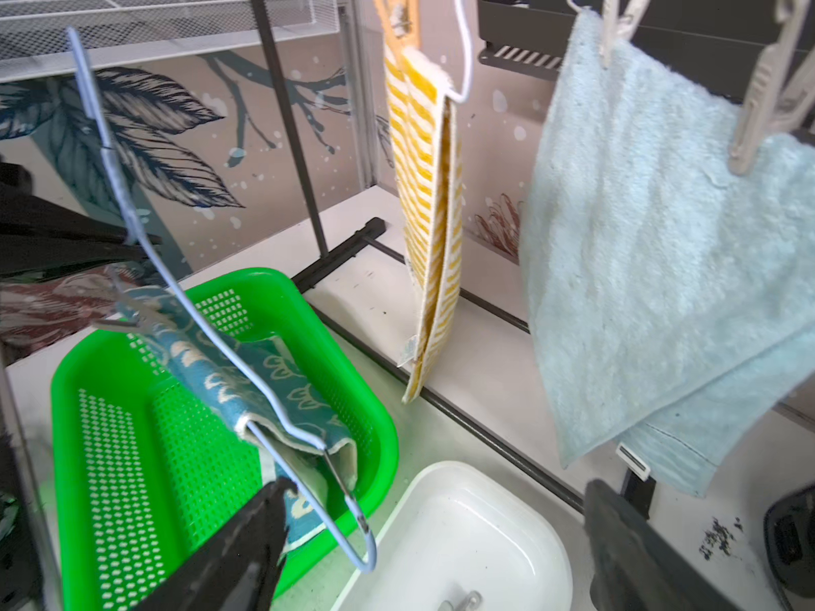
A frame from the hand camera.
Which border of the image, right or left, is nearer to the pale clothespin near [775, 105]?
right
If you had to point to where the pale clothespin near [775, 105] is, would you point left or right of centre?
right
